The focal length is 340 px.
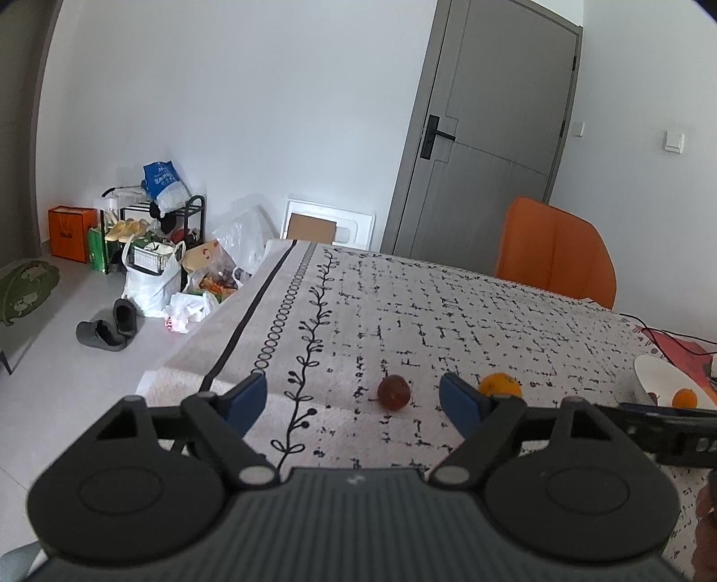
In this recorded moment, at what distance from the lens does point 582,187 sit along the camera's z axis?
1323 mm

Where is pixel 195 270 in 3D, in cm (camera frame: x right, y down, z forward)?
(-78.6, -14.1, 150.3)

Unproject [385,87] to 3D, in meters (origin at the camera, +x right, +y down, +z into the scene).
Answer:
(0.146, -1.047, 1.408)

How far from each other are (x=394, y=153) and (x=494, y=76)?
71.3cm

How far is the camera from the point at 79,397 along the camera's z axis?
87.3 centimetres

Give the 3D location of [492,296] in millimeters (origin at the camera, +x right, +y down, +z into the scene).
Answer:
(208, -5, 477)

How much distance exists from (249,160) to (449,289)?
1494 millimetres

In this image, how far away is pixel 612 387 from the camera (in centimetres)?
31.0

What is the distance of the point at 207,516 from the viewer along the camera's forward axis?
0.045m

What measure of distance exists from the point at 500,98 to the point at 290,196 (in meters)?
1.250

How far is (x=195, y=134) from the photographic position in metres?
1.501

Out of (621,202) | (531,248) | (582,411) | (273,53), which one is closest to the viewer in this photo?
(582,411)

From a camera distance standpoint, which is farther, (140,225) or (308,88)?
(140,225)

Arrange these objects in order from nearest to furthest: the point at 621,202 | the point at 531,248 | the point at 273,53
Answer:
the point at 531,248, the point at 621,202, the point at 273,53

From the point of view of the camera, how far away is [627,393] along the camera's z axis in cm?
30.1

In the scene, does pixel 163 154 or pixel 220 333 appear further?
pixel 163 154

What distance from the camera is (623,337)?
453 millimetres

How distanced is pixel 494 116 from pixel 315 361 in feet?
5.658

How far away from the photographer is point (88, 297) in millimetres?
1382

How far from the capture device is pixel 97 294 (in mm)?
1429

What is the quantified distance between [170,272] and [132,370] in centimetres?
50.6

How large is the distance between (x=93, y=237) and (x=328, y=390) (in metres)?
2.064

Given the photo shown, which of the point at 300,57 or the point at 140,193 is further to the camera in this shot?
the point at 140,193
